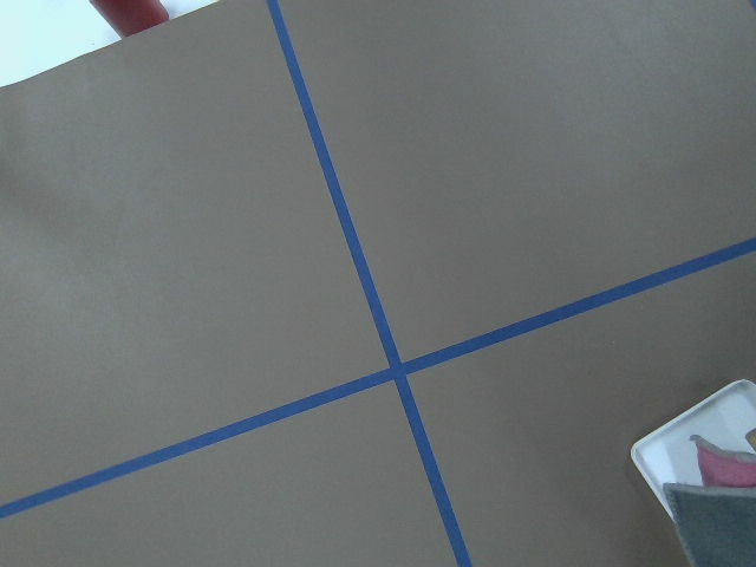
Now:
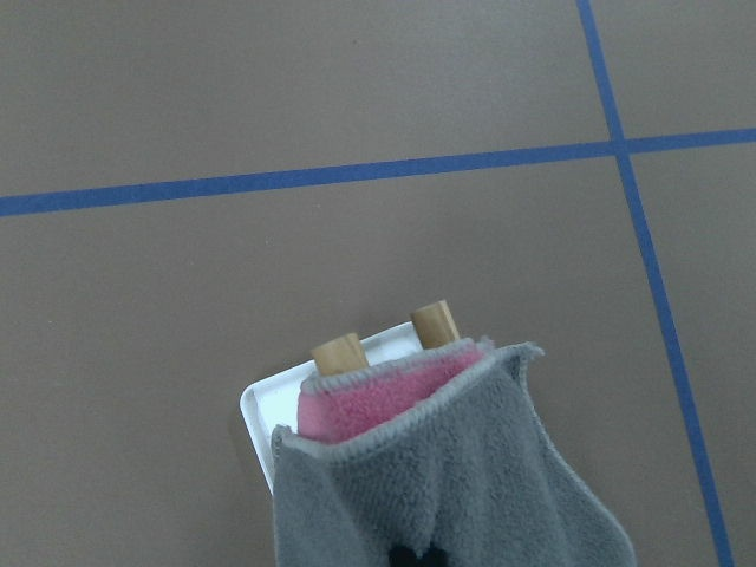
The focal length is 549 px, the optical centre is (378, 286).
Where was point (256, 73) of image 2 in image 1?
[573, 227]
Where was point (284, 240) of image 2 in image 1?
[625, 339]
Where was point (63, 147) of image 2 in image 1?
[470, 310]
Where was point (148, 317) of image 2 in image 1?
[553, 409]
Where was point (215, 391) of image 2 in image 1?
[610, 451]
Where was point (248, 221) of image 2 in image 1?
[598, 331]
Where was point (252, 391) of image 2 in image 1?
[636, 448]
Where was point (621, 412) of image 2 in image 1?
out of view
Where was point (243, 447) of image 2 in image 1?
[639, 486]
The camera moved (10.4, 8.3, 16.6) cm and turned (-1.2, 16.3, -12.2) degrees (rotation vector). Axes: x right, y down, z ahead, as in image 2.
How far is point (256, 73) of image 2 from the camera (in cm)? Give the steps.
Same point in image 1: (573, 227)
Lens distortion: small
Corrected for the turn = (573, 227) rotated by (1.2, -16.3, 12.2) degrees = (419, 243)
Shift in y = 243 − 73 = 170 px
Pixels from centre = 243 − 286 = -43 px
Depth = (focal length × move down − pixels from centre × move ahead) ÷ shift = (549 × 8.3 − (-43) × 16.6) ÷ 170 = (4556.7 − (-713.8)) ÷ 170 = 5270.5 ÷ 170 = 31.0 cm
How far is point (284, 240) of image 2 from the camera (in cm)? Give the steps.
Same point in image 1: (625, 339)
Lens distortion: small
Corrected for the turn = (625, 339) rotated by (1.2, -16.3, 12.2) degrees = (441, 355)
Shift in x = 441 − 284 = 157 px
Pixels from centre = 441 − 378 = 63 px
Depth = (focal length × move right − pixels from centre × move ahead) ÷ shift = (549 × 10.4 − 63 × 16.6) ÷ 157 = (5709.6 − 1045.8) ÷ 157 = 4663.8 ÷ 157 = 29.7 cm
